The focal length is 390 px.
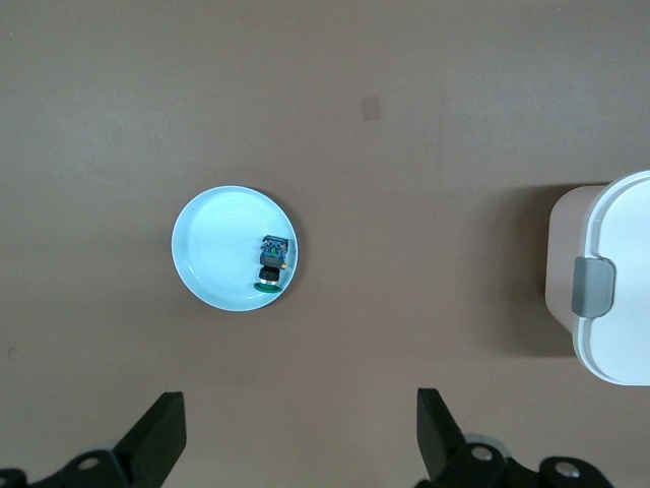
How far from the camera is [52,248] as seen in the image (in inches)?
23.68

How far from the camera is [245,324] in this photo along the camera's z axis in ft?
1.993

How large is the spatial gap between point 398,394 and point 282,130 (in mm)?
435

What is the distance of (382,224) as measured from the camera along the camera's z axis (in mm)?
564

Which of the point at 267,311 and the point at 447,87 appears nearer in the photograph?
the point at 447,87

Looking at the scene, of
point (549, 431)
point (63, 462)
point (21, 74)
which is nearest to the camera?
point (21, 74)

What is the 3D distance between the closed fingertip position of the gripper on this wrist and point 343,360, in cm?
46.0

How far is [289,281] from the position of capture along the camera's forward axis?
56.7cm

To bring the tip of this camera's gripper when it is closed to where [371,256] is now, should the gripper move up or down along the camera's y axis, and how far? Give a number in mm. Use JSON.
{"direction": "up", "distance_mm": 50}

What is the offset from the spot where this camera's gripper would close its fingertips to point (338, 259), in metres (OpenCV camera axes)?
(0.026, -0.046, 0.414)

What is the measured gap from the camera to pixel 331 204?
22.16 inches

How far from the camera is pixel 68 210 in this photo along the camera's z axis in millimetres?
588

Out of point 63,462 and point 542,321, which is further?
point 63,462

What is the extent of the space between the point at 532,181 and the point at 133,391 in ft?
2.276

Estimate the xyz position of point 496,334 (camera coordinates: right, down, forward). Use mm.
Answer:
(251, 130, 587)

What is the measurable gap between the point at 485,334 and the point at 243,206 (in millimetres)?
406

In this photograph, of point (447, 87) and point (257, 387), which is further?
point (257, 387)

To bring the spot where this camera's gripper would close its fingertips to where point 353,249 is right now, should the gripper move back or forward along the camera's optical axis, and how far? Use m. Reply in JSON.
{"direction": "forward", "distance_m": 0.409}

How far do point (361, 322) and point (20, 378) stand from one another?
574mm

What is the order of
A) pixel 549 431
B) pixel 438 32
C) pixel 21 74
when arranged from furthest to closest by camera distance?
1. pixel 549 431
2. pixel 21 74
3. pixel 438 32

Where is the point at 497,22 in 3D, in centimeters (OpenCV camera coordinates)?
(21.8, -29.1, 50.4)

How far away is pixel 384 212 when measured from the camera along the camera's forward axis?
56.1 centimetres

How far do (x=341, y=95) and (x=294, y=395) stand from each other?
45.9cm

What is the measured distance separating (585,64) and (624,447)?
574mm

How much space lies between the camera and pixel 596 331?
1.378 ft

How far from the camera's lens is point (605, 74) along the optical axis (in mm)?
508

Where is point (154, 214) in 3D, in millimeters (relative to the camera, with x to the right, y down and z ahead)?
(-257, -51, 581)
